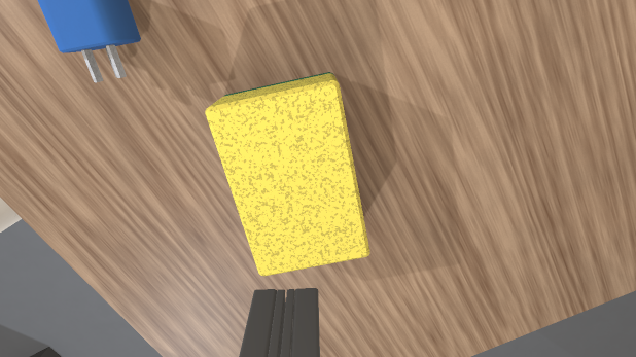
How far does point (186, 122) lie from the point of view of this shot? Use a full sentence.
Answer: The distance between the lens and point (186, 122) is 8.5 inches.
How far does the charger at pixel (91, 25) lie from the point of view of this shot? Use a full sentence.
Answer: The distance between the lens and the charger at pixel (91, 25) is 6.5 inches.
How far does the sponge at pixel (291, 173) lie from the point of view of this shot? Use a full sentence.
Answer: The distance between the lens and the sponge at pixel (291, 173) is 7.4 inches.
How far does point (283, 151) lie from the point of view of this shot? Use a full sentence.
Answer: The distance between the lens and point (283, 151) is 7.2 inches.
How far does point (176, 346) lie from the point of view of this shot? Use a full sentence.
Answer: The distance between the lens and point (176, 346) is 11.2 inches.
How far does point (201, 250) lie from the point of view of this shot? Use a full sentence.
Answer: The distance between the lens and point (201, 250) is 9.9 inches.
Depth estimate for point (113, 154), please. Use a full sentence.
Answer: From the lens, point (113, 154) is about 8.8 inches away.
